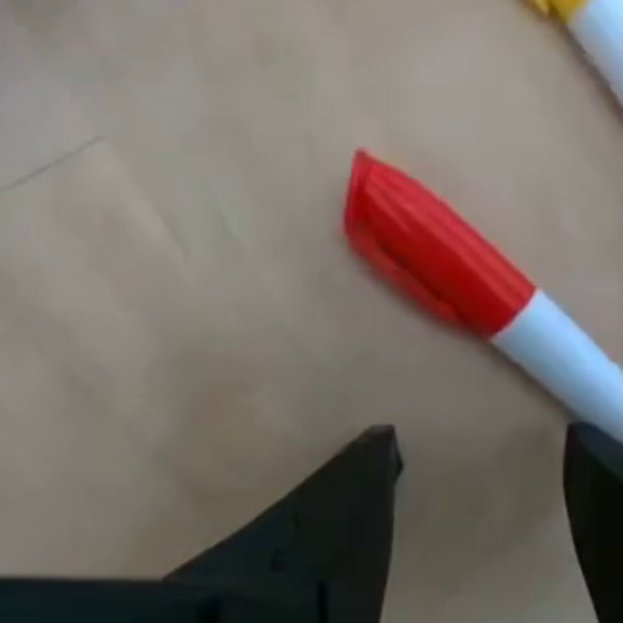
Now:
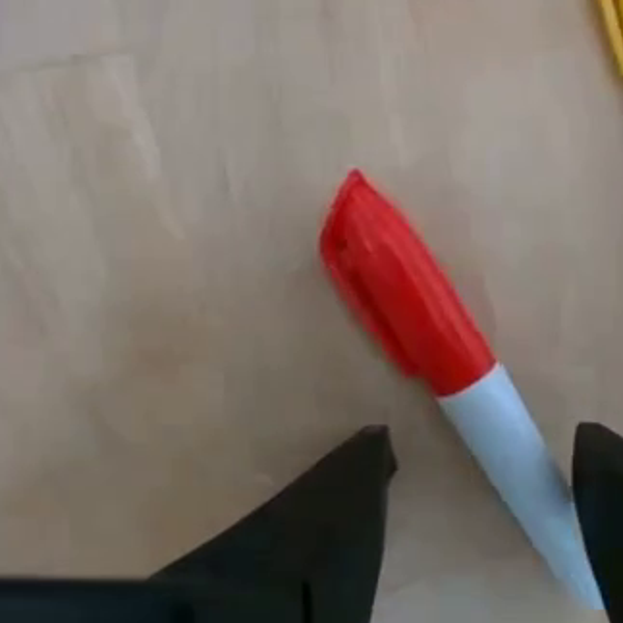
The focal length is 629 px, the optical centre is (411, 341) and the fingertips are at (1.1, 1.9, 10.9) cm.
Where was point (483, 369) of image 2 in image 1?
[525, 297]
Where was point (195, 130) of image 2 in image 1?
[182, 188]
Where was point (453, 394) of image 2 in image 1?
[503, 329]
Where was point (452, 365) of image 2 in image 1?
[495, 301]
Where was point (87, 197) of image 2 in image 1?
[107, 273]
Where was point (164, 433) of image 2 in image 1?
[244, 468]
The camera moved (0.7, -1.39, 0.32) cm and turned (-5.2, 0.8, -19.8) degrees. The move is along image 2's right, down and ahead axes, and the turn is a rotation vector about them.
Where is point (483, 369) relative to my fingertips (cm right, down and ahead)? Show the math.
In image 1: (525, 297)
Lens distortion: small
Without the rotation = (525, 297) rotated by (5.2, -0.8, 19.8) degrees = (535, 281)
Parallax in y = 281 − 369 = -88 px
Pixels from centre = 281 − 341 = -60 px
Depth = (focal length × move down − pixels from centre × move ahead) / parallax = (629 × (-1.39) − (-60) × 0.32) / (-88) = (-874.31 − (-19.2)) / (-88) = -855.11 / (-88) = 9.7 cm
Right of the camera = (x − centre x) × depth / focal length = (483 − 411) × 9.7 / 629 = 1.1 cm
Down from the camera = (y − centre y) × depth / focal length = (369 − 341) × 9.7 / 629 = 0.4 cm
From the fingertips = (right, down, depth) − fingertips = (1.1, 0.4, 9.7) − (1.1, 1.9, 10.9) = (0.0, -1.5, -1.2) cm
Between the fingers? maybe
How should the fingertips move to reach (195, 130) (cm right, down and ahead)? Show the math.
In image 1: (182, 188)
Lens distortion: small
Without the rotation = (182, 188) rotated by (5.2, -0.8, 19.8) degrees = (243, 53)
Parallax in y = 53 − 130 = -77 px
Pixels from centre = 53 − 341 = -288 px
Depth = (focal length × move down − pixels from centre × move ahead) / parallax = (629 × (-1.39) − (-288) × 0.32) / (-77) = (-874.31 − (-92.16)) / (-77) = -782.15 / (-77) = 10.2 cm
Right of the camera = (x − centre x) × depth / focal length = (195 − 411) × 10.2 / 629 = -3.5 cm
Down from the camera = (y − centre y) × depth / focal length = (130 − 341) × 10.2 / 629 = -3.4 cm
From the fingertips = (right, down, depth) − fingertips = (-3.5, -3.4, 10.2) − (1.1, 1.9, 10.9) = (-4.6, -5.3, -0.7) cm
Between the fingers? no
